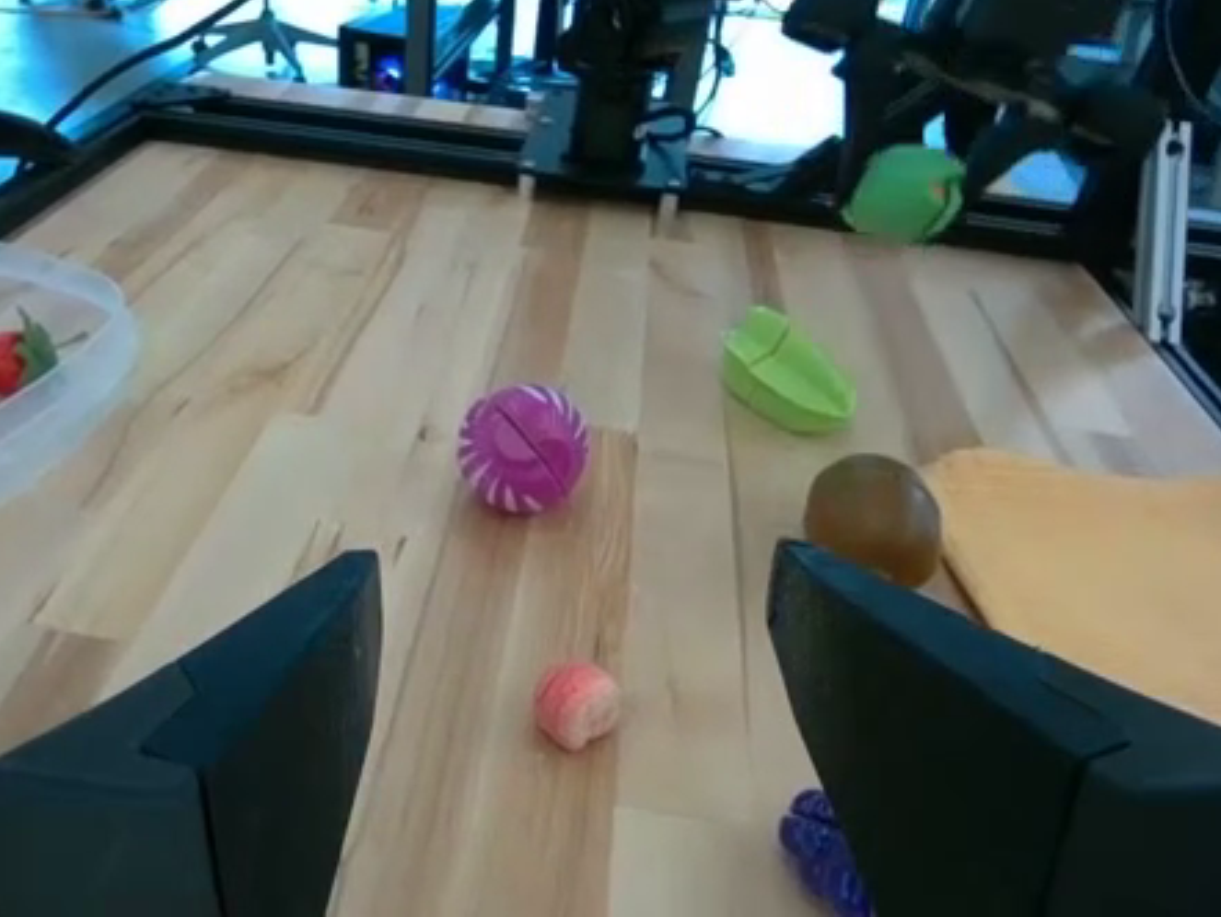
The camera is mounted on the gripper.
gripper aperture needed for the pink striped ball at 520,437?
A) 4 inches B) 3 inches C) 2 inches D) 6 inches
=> C)
